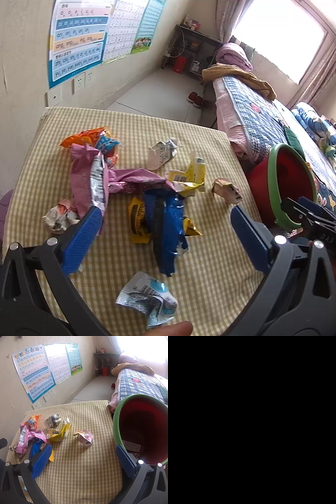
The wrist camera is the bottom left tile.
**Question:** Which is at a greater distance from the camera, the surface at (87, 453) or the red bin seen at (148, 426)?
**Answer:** The red bin seen at (148, 426).

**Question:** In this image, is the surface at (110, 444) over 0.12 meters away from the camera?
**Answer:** Yep.

